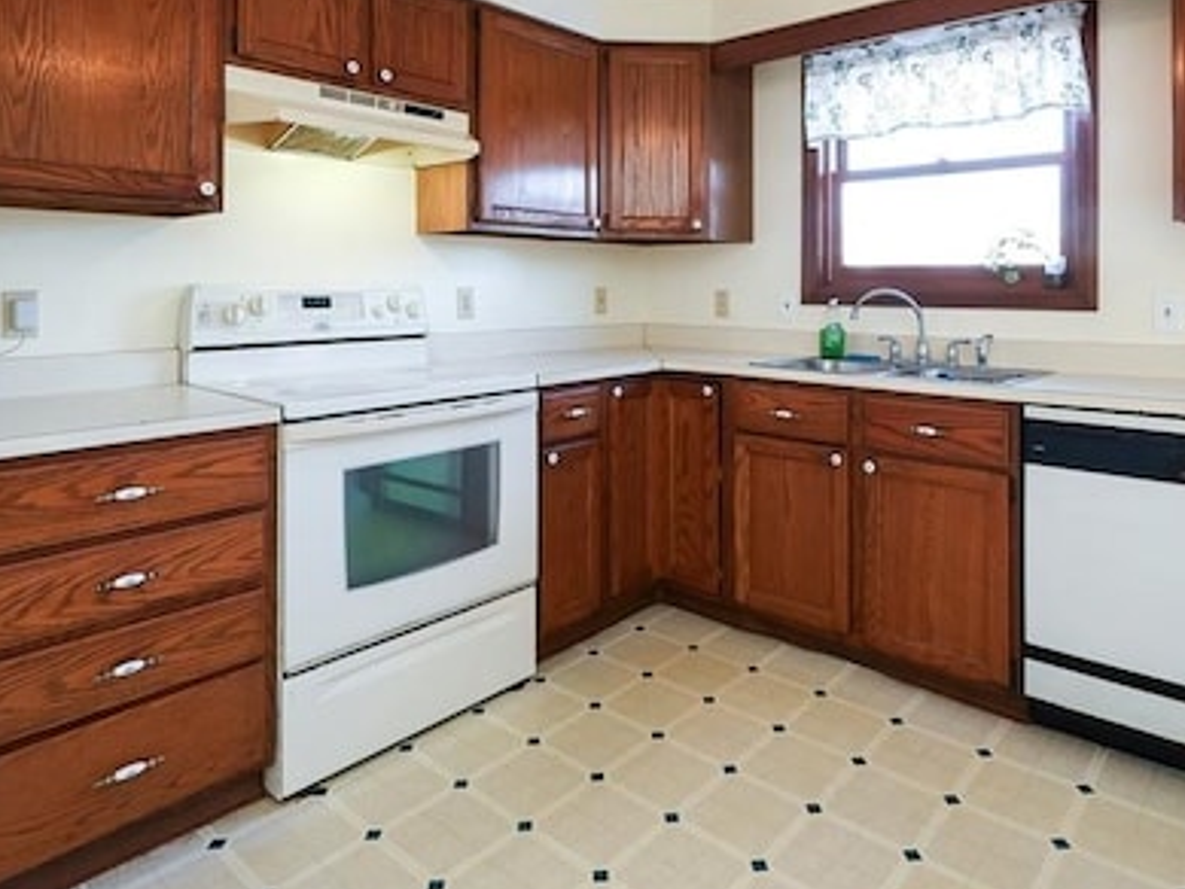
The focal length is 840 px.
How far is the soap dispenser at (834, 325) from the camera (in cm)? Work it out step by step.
Edge pixels: (834, 298), (832, 360)
Actual span ≈ 23.1 cm
Span in the image = √((834 − 832)² + (360 − 298)²) = 62 px
Depth = focal length × actual span ÷ span in the image = 840 × 23.1 ÷ 62 = 313.0 cm
